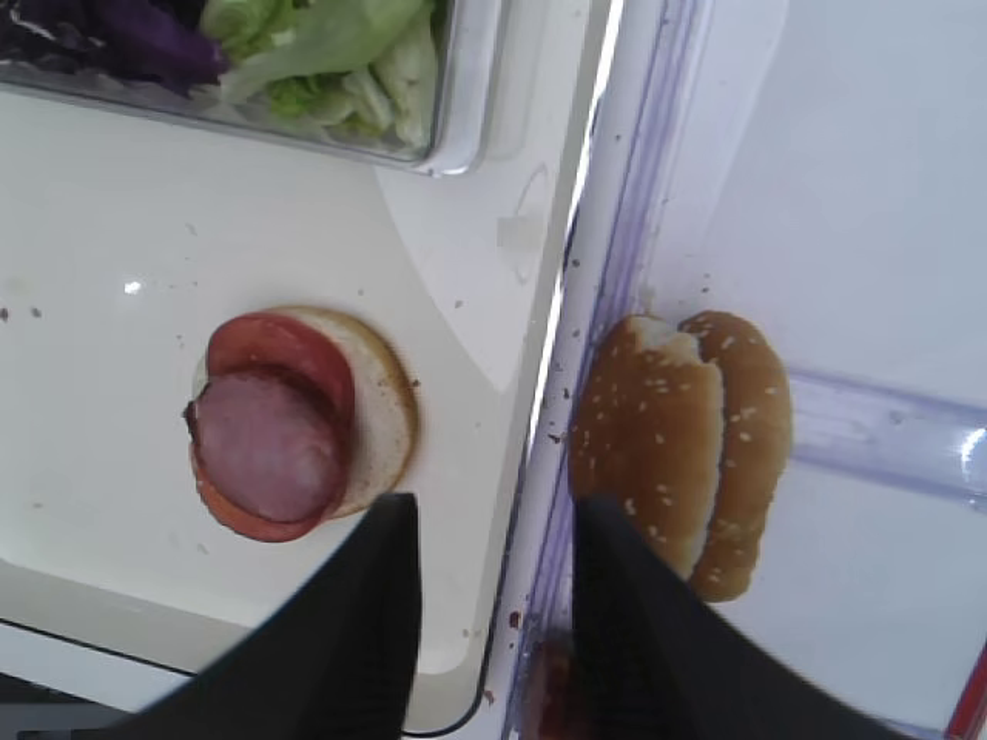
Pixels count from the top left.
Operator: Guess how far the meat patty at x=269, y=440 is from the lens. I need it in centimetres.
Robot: 26.7 centimetres or so.
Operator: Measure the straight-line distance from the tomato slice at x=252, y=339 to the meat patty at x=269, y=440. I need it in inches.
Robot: 1.4 inches
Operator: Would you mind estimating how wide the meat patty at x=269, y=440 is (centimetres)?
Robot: I'd say 5.9 centimetres.
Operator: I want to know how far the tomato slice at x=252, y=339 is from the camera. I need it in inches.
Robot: About 10.6 inches.
